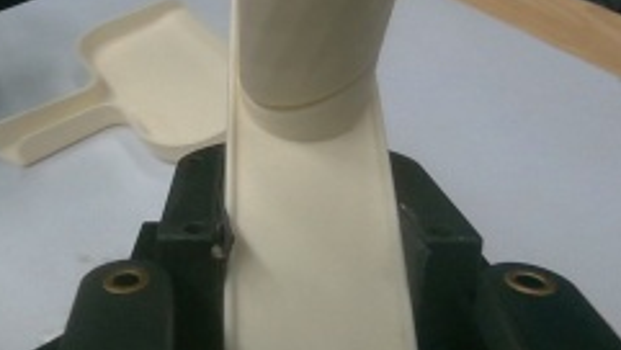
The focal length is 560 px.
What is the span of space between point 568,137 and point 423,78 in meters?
0.095

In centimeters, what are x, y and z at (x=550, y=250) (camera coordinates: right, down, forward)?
(11.5, 3.7, 29.0)

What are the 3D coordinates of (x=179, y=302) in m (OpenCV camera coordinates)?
(-0.019, 0.018, 0.078)

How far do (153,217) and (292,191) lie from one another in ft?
0.775

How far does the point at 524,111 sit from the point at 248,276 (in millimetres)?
314

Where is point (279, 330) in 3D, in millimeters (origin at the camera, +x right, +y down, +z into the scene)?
(-5, 22, 79)

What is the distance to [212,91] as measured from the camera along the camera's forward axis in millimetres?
384

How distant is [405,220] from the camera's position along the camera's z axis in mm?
89

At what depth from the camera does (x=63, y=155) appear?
0.345 meters

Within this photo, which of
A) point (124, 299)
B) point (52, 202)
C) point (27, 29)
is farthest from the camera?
point (27, 29)

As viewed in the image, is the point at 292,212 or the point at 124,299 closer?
the point at 124,299

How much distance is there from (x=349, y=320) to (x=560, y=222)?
252mm

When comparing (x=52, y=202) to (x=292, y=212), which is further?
(x=52, y=202)

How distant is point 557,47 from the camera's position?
0.403 metres

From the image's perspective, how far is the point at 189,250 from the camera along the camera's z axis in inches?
3.03

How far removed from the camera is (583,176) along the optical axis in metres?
0.323

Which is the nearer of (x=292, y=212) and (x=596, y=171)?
(x=292, y=212)

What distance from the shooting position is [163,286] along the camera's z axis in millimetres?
70

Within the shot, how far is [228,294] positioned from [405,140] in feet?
0.911

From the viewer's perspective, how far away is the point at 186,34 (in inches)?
17.04

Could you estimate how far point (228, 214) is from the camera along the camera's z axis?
8.7 centimetres

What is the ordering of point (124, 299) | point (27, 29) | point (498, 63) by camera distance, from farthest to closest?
point (27, 29), point (498, 63), point (124, 299)
